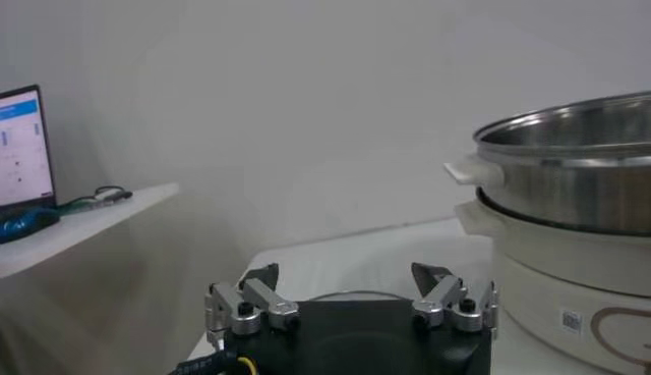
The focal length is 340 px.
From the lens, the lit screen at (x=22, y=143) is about 0.673 meters away.
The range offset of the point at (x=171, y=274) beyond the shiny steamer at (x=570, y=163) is 0.551 meters.
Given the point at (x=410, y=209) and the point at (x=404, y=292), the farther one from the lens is the point at (x=410, y=209).
